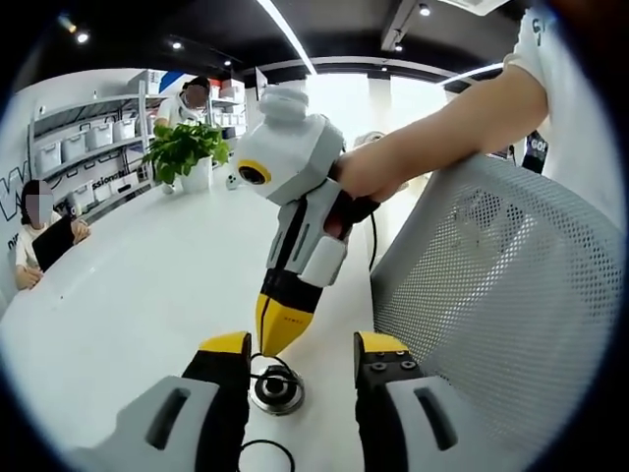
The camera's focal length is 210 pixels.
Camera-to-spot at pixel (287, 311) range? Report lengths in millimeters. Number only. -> 140
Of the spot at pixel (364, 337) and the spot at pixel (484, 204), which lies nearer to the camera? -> spot at pixel (364, 337)
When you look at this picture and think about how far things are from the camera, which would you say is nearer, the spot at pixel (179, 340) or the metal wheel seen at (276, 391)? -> metal wheel seen at (276, 391)
